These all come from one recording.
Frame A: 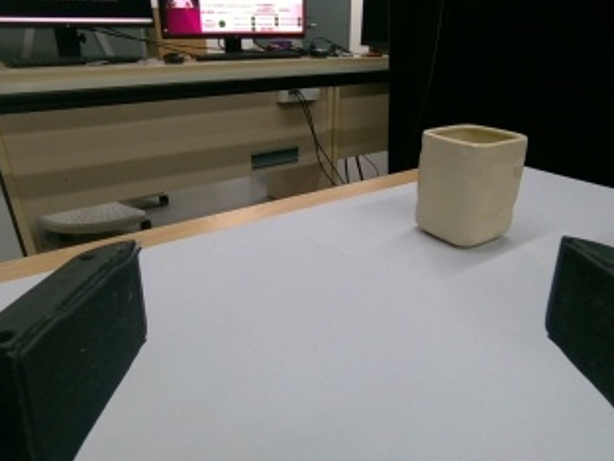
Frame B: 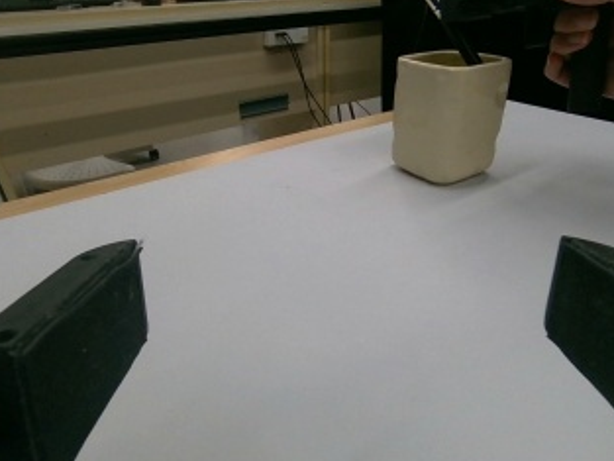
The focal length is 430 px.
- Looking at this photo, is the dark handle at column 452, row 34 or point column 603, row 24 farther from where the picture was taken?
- Probably the dark handle at column 452, row 34.
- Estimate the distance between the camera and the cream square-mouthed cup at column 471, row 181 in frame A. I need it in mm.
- About 403 mm from the camera.
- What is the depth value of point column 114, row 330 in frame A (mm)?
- Roughly 80 mm.
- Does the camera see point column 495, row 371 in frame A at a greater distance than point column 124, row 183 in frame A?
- Nope.
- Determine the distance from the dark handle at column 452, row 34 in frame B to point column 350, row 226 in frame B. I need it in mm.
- That's roughly 198 mm.
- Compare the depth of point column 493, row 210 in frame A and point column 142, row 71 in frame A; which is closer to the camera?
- Point column 493, row 210 in frame A is nearer.
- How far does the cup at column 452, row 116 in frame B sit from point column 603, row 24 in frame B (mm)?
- The distance is about 122 mm.
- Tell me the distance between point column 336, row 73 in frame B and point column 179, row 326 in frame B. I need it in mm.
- Roughly 1671 mm in a straight line.
